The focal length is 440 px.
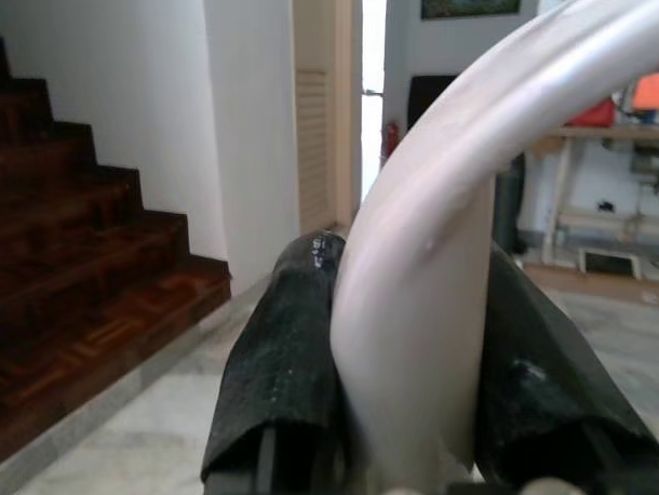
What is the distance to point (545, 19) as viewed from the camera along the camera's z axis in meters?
0.064

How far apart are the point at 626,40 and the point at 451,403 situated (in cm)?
5.4

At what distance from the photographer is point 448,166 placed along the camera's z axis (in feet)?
0.219

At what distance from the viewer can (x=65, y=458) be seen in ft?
3.426

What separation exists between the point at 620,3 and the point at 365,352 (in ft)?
0.182

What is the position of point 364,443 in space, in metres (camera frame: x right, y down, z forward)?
(0.005, 0.028, 0.062)

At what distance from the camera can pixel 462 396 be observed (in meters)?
0.060

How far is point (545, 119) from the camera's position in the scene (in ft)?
0.211

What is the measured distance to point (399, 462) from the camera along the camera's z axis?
0.204 feet

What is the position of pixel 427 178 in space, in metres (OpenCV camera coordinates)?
(0.015, -0.011, 0.068)

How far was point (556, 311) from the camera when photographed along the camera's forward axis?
77 millimetres

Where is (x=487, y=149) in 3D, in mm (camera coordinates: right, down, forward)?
(24, -15, 66)

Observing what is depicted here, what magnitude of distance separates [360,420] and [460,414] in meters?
0.014

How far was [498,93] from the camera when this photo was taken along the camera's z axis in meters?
0.063

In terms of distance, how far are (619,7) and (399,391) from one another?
0.188 feet

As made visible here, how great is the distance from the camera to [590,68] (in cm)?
5.9
